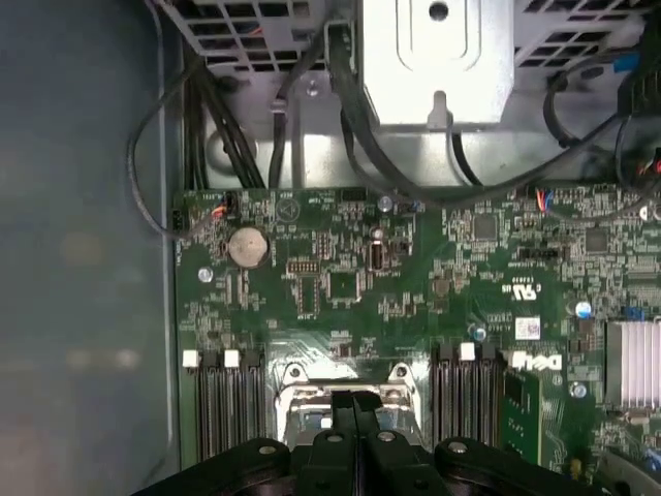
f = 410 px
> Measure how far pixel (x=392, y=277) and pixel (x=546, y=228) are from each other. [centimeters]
8.4
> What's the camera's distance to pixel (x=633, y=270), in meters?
0.211
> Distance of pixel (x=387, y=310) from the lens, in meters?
0.214
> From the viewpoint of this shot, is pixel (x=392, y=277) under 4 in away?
no
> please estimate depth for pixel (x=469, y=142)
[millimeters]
223
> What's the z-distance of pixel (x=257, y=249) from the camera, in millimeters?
208
